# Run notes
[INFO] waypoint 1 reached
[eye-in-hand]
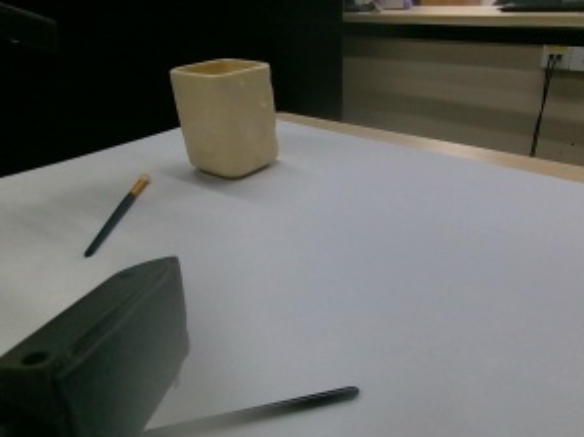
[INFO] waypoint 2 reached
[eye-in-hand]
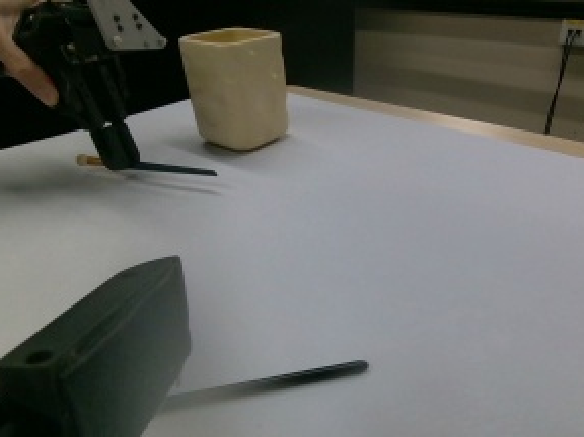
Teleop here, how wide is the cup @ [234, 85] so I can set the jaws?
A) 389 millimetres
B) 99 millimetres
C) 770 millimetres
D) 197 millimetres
B) 99 millimetres
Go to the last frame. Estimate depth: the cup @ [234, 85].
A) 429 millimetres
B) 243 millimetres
A) 429 millimetres
